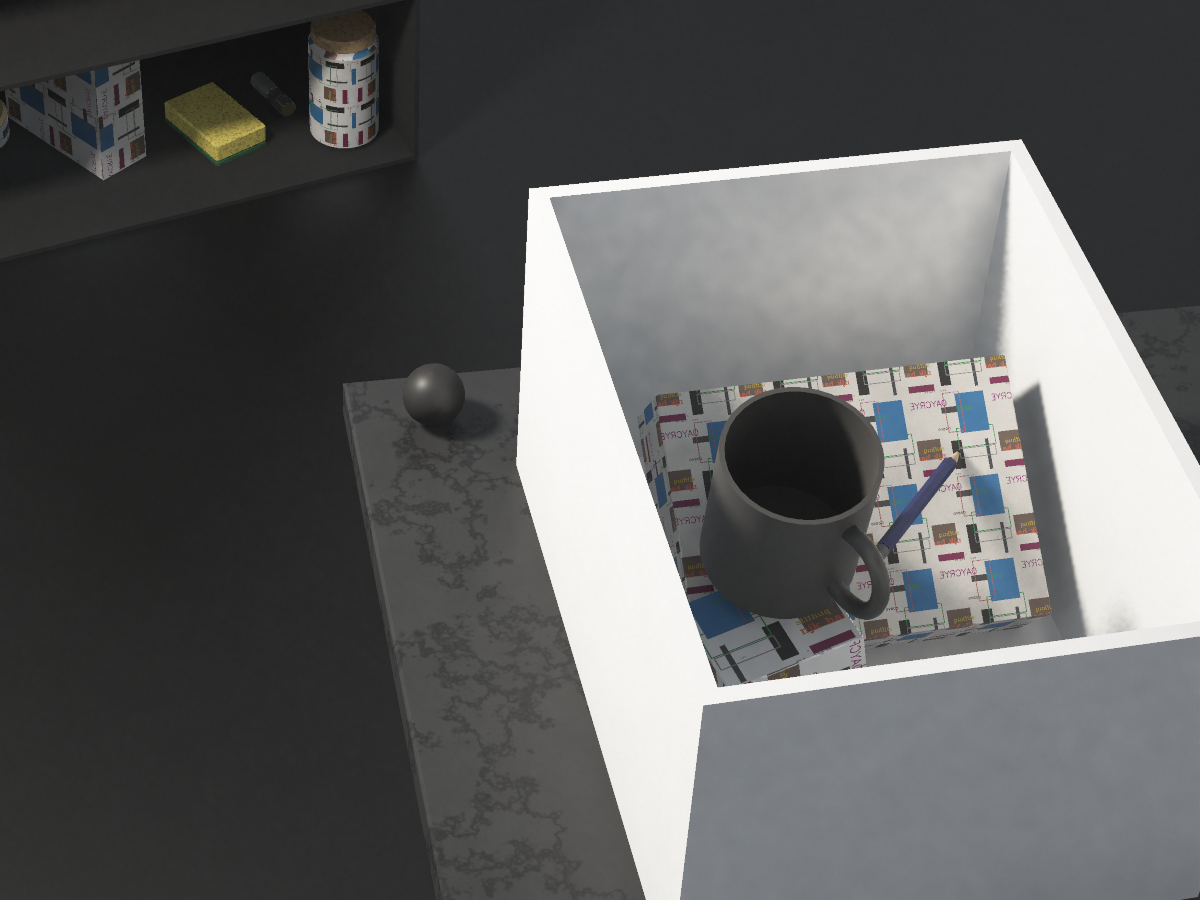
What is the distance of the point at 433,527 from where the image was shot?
172.3 cm

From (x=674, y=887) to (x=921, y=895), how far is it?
0.14 metres

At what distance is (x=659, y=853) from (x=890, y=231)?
16.89 inches

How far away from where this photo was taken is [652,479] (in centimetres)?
164.7

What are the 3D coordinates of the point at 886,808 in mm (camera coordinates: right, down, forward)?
(145, 182, 1426)

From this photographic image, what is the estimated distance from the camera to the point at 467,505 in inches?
68.44

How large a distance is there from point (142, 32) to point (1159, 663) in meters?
1.64

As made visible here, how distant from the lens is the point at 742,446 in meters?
1.55

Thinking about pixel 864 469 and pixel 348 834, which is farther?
pixel 348 834

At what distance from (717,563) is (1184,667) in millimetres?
271

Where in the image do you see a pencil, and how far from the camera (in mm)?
(917,504), 1588 mm

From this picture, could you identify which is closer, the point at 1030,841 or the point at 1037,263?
the point at 1030,841

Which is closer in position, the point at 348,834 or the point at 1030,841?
the point at 1030,841

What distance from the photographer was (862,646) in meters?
1.54

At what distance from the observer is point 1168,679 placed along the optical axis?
4.611ft

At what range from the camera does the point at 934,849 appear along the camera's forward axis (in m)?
1.46

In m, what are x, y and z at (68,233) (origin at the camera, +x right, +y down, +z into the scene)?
(-0.541, -0.221, 2.863)

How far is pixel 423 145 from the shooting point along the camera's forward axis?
3010 mm
